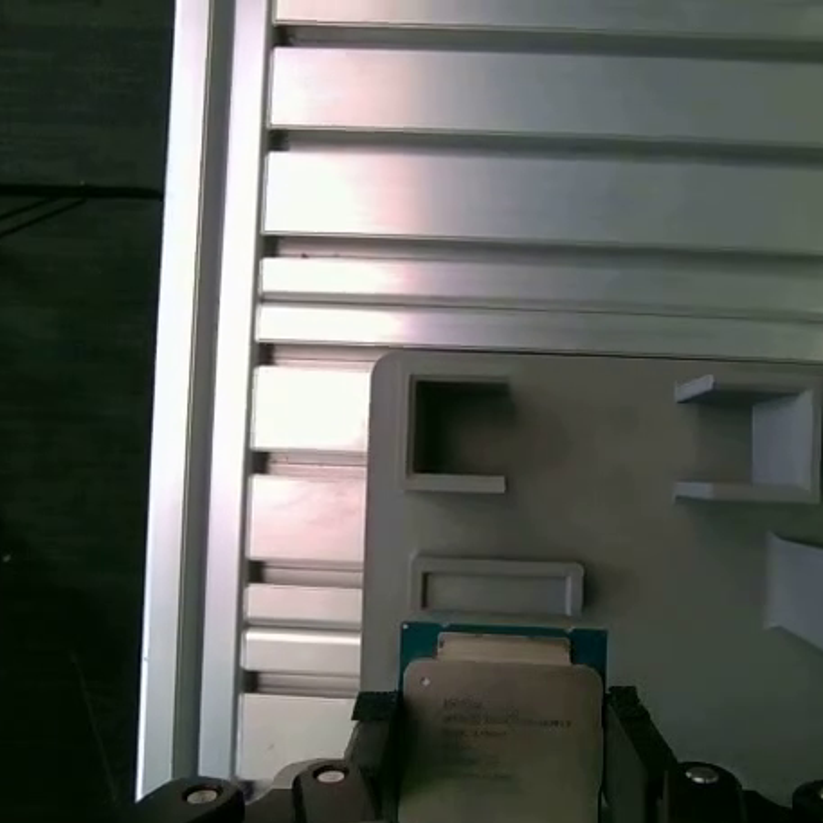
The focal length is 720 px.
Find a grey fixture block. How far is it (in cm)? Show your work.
Pixel: (490, 586)
Edge pixels: (412, 583), (583, 590)
Span in the image = √((583 - 412)² + (590 - 583)²) = 171 px
Actual span ≈ 5.7 cm
Distance from the camera = focal length · actual span / span in the image = 720 · 5.7 / 171 = 24.0 cm
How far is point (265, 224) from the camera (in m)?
0.263
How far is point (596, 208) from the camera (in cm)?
26.1
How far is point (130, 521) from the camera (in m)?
1.106
